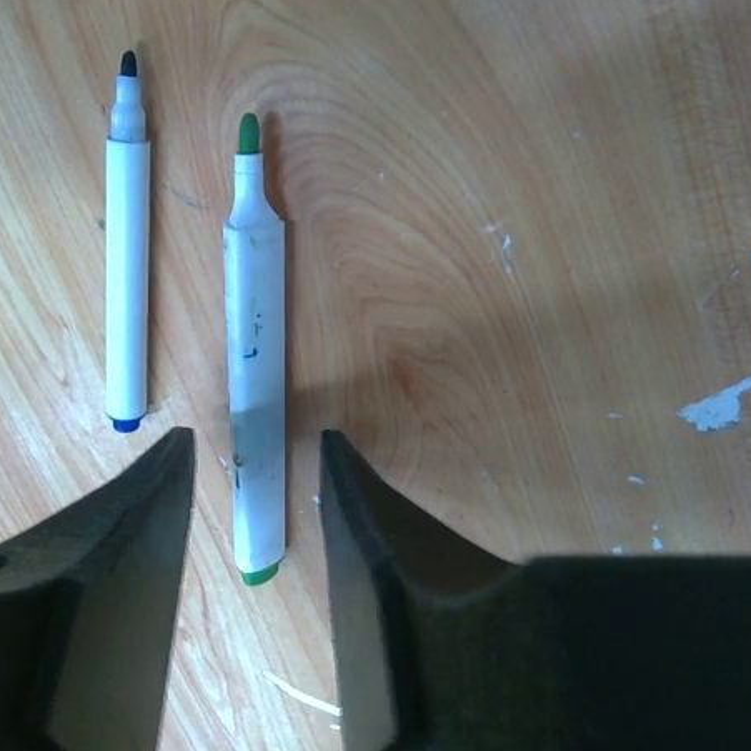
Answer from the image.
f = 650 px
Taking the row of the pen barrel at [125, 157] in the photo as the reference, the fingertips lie below it.
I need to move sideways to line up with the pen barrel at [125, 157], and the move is 2.6 centimetres left.
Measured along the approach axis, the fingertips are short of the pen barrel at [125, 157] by 3.5 centimetres.
